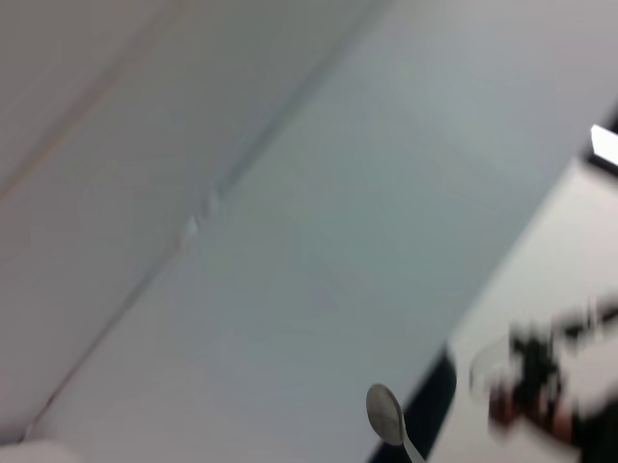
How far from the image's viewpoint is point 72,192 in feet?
1.469

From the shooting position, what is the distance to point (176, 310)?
72.4 cm

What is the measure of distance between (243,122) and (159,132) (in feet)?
0.462

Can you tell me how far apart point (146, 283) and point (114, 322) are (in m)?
0.064

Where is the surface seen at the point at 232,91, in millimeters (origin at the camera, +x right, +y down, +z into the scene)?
(-65, -132, 543)

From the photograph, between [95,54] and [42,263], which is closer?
[95,54]

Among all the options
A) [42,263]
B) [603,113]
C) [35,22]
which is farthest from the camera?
[603,113]

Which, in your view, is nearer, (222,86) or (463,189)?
(222,86)

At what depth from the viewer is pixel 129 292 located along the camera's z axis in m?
0.694

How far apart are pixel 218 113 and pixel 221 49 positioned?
0.085 metres

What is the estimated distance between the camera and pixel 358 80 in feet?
2.276

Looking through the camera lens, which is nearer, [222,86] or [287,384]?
[222,86]

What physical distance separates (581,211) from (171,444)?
5.041ft

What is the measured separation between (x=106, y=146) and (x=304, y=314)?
36.5 cm

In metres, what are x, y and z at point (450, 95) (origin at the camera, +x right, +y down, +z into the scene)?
(0.173, -0.162, 0.692)

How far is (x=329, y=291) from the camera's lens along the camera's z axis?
0.725m

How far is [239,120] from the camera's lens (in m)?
0.601

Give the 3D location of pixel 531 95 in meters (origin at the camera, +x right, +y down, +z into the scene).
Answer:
(0.266, -0.161, 0.689)

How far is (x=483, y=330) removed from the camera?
1.852 m

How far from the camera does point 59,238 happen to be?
1.589ft

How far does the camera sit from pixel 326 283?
723mm

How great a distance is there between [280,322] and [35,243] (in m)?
0.340

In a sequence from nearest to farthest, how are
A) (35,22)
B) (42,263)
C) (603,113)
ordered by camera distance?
(35,22) → (42,263) → (603,113)
